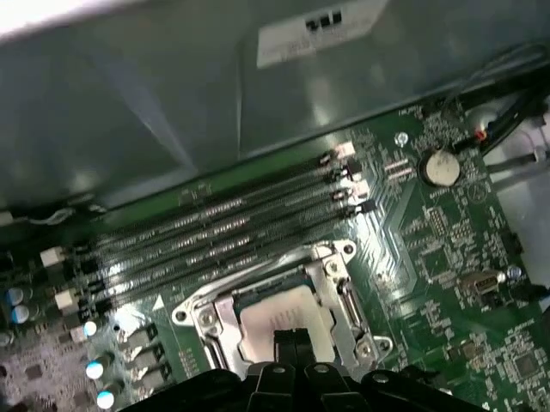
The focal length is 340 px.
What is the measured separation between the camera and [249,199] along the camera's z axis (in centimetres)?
18.0

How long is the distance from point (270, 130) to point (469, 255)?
0.136 metres

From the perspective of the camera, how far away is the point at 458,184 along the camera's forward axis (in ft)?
0.641

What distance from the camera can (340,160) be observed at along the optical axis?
0.172 m

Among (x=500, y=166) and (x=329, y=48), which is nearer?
(x=329, y=48)

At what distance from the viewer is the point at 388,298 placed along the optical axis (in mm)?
186

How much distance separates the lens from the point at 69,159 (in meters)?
0.101

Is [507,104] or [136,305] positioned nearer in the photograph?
[136,305]

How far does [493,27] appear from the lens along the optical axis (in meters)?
0.120

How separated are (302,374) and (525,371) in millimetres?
161

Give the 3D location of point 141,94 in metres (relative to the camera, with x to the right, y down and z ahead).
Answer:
(-0.030, -0.026, 0.077)

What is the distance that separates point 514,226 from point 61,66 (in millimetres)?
245

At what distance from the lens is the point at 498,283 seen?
0.194 meters

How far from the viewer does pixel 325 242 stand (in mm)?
182

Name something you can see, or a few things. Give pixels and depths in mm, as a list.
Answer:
- cpu cover (345, 296): 177 mm
- coin battery (441, 167): 188 mm
- case wall (172, 95): 82 mm

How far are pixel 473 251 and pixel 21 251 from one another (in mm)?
241

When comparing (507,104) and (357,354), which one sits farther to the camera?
(507,104)

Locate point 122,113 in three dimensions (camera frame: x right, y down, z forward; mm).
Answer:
(-37, -23, 83)
